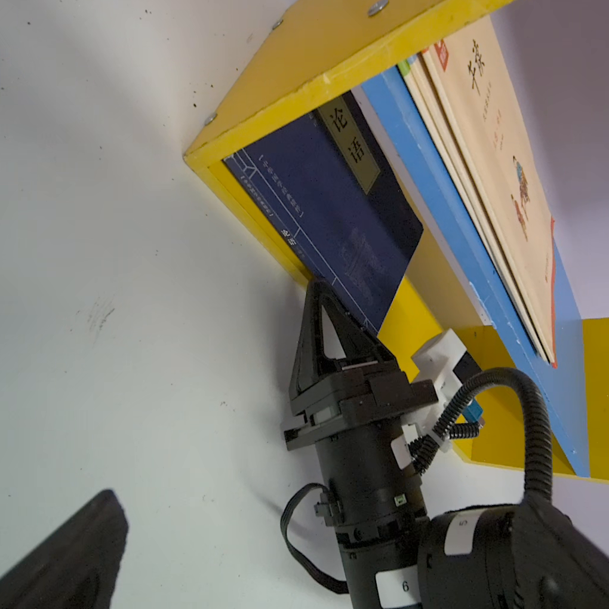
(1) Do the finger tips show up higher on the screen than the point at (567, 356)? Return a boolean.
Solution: false
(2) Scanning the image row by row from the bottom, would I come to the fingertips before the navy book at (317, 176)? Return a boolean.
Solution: true
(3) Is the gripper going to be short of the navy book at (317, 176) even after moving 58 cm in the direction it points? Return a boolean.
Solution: false
